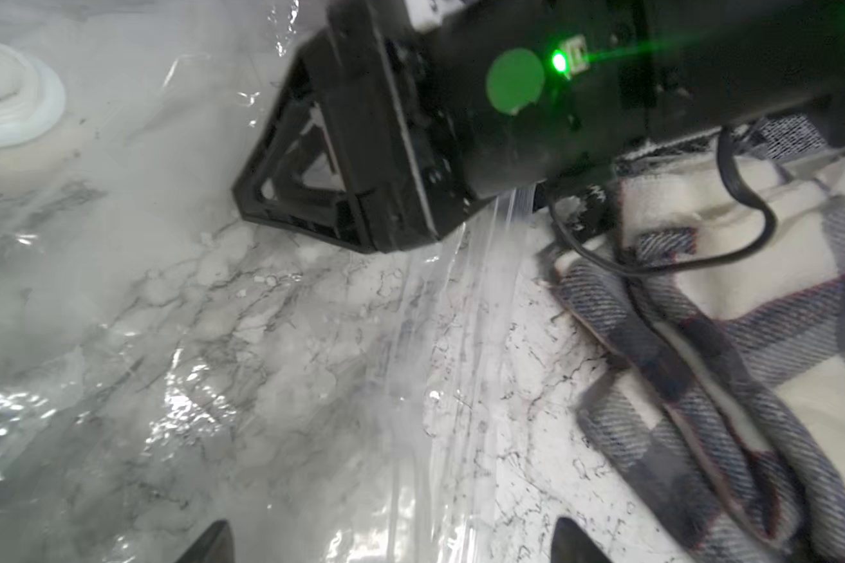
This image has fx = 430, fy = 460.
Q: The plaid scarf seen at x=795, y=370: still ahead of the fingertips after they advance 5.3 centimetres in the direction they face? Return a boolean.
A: true
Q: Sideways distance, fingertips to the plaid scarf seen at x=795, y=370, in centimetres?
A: 21.4 centimetres right
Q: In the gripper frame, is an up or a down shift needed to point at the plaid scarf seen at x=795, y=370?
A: down
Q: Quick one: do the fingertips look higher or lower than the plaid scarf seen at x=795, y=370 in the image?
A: lower
